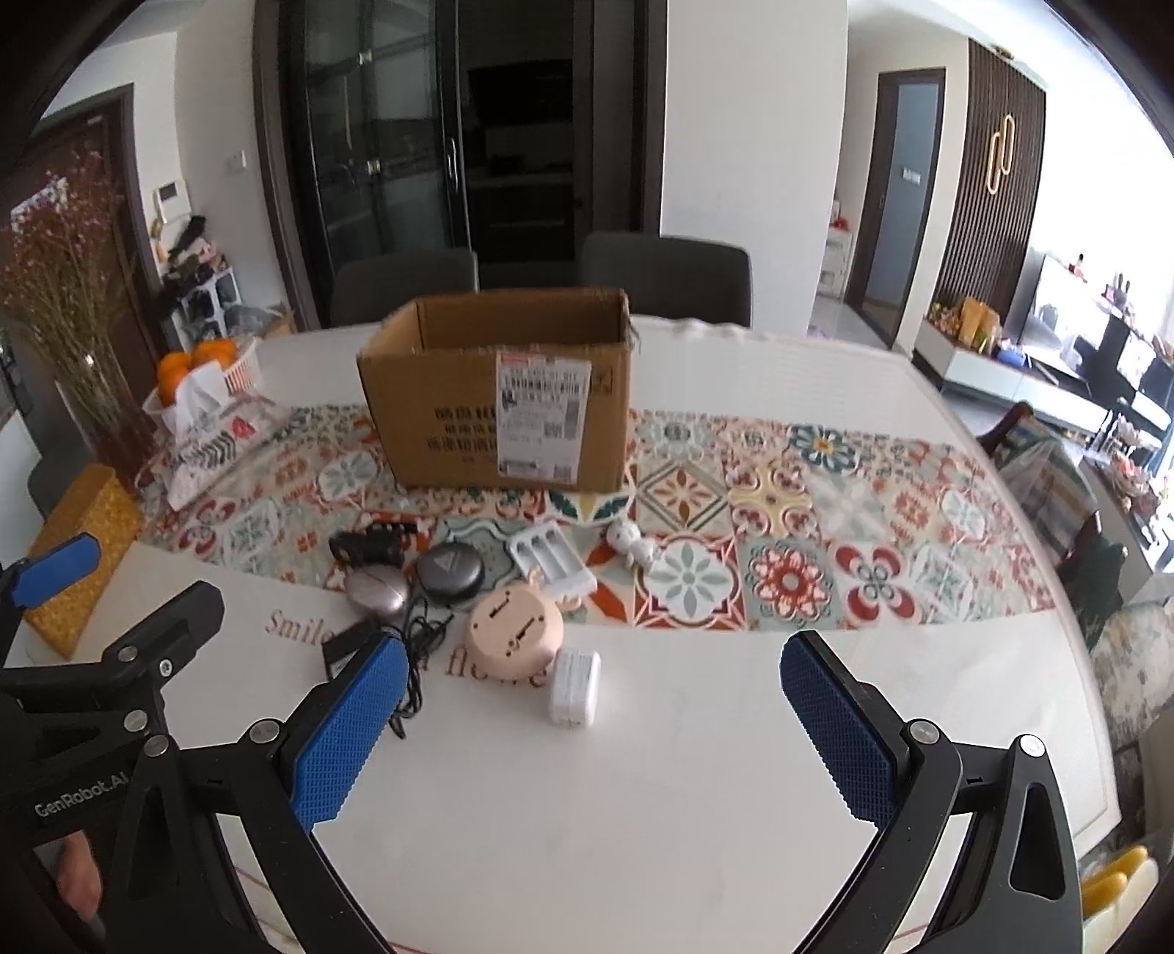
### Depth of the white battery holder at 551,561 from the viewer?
0.376 metres

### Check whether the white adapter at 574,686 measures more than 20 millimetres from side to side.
Yes

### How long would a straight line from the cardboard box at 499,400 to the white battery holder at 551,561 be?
0.143 metres

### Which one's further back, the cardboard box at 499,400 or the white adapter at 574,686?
The cardboard box

